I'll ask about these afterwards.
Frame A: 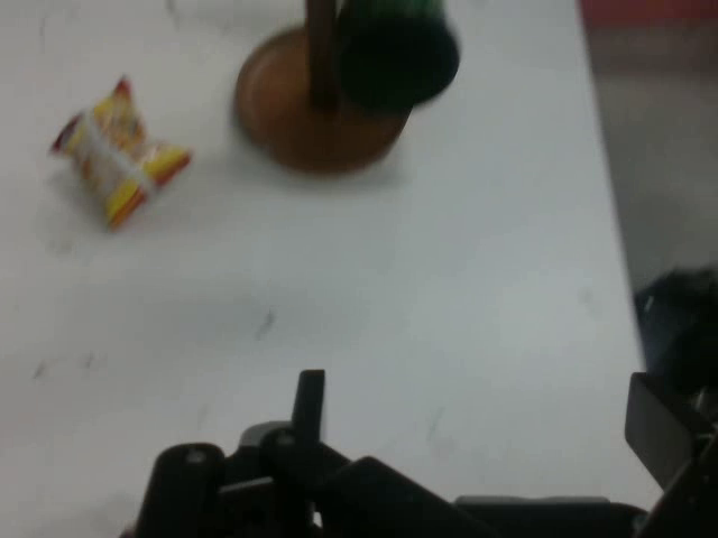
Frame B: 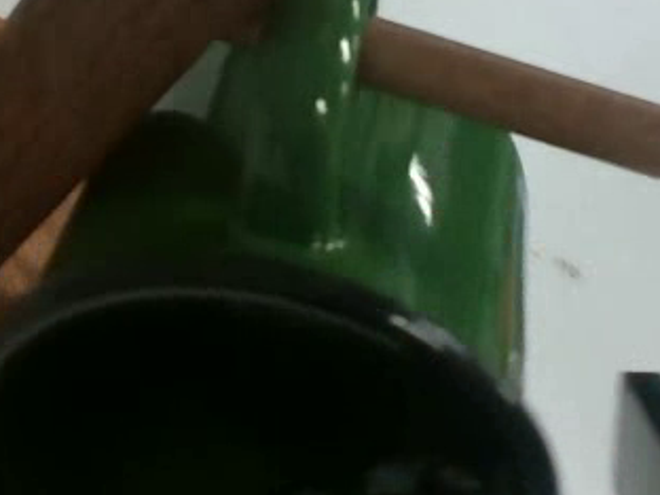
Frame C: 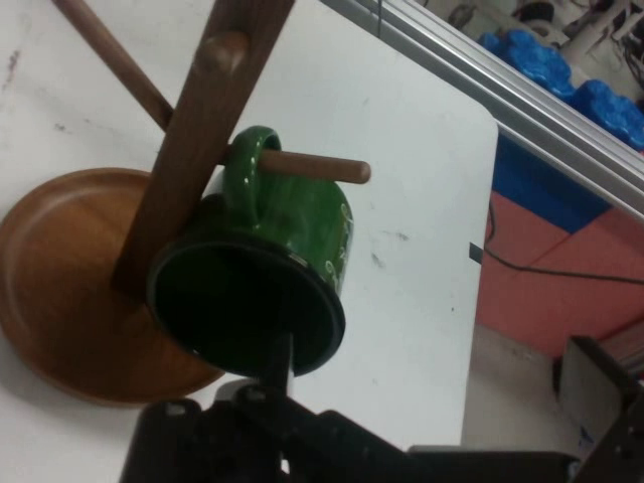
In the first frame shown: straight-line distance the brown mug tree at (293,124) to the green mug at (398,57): 13 cm.
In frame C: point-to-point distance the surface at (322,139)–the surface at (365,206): 7 cm.
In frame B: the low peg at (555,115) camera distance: 17 cm.
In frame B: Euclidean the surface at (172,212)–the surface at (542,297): 26 cm.
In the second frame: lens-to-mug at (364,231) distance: 17 cm.
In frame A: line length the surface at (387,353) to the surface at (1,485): 27 cm.
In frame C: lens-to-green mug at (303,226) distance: 27 cm.
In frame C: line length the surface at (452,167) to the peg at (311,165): 36 cm.
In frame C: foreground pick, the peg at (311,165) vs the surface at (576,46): The peg at (311,165).
